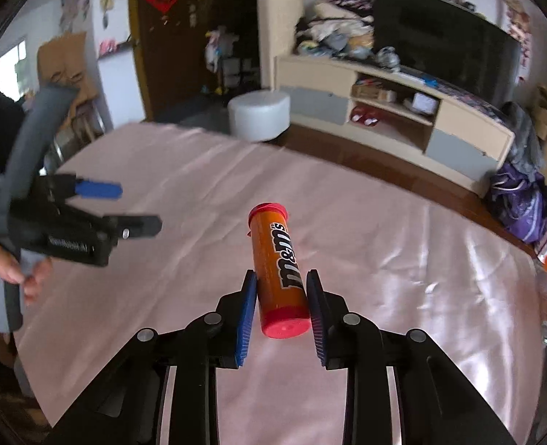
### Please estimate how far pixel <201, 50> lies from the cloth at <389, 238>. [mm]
2350 mm.

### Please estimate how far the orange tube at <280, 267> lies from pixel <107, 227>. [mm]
110 mm.

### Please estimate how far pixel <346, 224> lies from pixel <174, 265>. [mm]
194 mm.

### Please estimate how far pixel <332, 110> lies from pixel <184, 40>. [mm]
1650 mm.

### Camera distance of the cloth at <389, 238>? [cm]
23.3 cm.

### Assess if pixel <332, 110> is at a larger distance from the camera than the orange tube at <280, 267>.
Yes.

